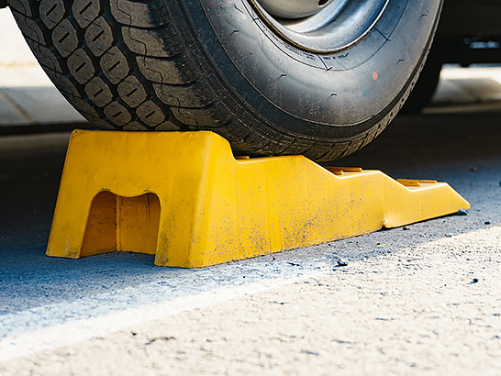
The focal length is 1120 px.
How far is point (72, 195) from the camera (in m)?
1.36
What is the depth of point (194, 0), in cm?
125.1
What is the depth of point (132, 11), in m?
1.23
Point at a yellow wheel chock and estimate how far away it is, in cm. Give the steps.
Location: (219, 200)
Endpoints: (58, 196), (465, 204)
Size in the image = √((465 - 58)² + (204 - 196)²) = 407 px
Actual size ≈ 49.0 cm
Distance from the camera = focal length · actual size / size in the image = 1120 · 49.0 / 407 = 134.8 cm
